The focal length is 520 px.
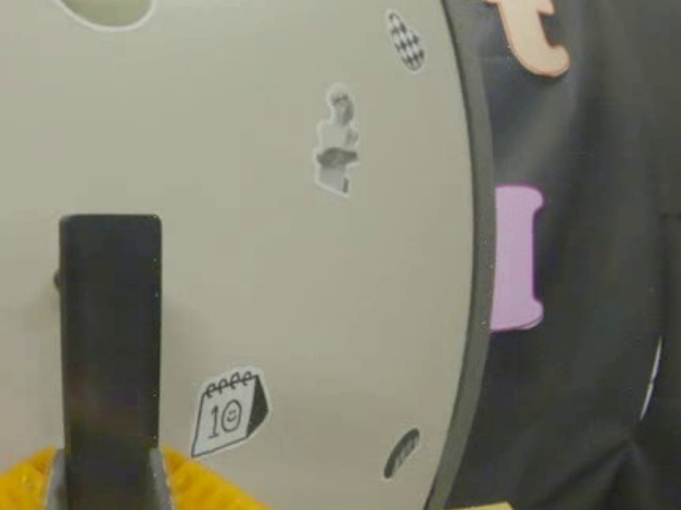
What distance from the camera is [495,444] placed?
1.196 meters

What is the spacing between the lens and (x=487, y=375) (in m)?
1.181

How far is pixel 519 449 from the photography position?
120.1cm

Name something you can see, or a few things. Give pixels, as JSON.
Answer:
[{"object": "sticker-covered shoe cabinet door", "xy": [214, 150]}]

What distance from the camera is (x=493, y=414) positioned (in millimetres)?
1189
